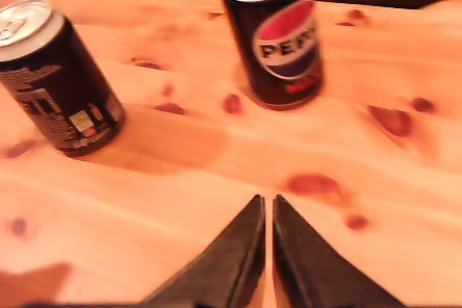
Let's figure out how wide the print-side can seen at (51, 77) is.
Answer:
6.3 centimetres
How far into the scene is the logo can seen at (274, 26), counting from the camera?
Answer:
31.6 centimetres
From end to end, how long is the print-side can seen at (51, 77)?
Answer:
12.6 centimetres
